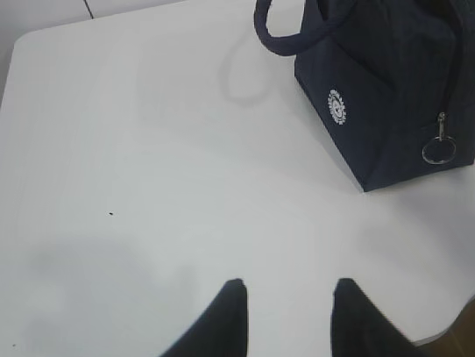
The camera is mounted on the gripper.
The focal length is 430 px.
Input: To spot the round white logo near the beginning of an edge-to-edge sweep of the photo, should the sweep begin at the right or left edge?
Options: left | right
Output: right
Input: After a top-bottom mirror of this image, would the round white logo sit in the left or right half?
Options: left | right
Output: right
